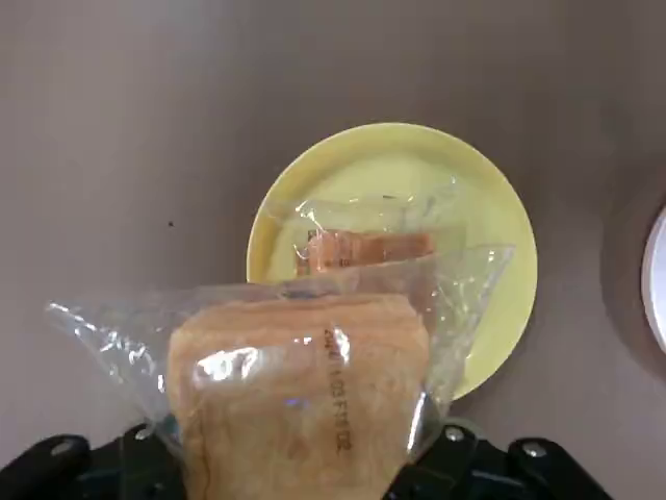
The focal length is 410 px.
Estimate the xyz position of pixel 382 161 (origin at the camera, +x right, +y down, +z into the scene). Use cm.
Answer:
(3.2, -6.2, 26.9)

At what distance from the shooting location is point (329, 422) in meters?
0.111

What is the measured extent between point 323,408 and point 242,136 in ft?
0.708

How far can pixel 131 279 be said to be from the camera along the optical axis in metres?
0.275

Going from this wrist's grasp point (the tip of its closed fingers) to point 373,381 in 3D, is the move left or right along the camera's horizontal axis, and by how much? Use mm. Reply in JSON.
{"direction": "right", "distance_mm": 19}

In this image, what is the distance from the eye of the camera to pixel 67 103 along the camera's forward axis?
276 mm

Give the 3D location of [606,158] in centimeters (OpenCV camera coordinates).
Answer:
(18.9, -6.8, 27.9)

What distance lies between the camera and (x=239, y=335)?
0.118 meters

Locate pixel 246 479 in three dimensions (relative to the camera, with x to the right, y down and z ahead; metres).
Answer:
(-0.024, 0.061, 0.109)

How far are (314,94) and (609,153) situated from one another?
20.9 centimetres

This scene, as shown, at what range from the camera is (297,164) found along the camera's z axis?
0.256 meters

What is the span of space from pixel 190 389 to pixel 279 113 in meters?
0.215

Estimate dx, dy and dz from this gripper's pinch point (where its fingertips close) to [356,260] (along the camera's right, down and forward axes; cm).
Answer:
(2.2, -4.7, 10.0)

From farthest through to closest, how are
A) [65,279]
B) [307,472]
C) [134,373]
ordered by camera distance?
[65,279]
[134,373]
[307,472]

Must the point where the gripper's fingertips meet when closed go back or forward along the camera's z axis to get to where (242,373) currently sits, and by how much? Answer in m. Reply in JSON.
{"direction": "back", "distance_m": 0.044}

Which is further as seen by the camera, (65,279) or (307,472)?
(65,279)

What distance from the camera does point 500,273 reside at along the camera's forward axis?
0.876ft

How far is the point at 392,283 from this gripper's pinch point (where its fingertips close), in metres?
0.102

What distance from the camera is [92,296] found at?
10.82 inches

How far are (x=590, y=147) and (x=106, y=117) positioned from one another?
1.105ft

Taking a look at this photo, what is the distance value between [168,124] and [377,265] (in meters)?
0.173

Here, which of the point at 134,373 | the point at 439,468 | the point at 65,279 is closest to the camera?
the point at 439,468

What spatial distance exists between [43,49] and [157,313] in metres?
0.200

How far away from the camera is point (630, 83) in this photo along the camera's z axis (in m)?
0.280

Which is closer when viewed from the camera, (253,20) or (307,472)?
(307,472)

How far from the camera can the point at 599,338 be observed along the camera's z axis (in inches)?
10.94

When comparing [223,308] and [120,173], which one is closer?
[223,308]
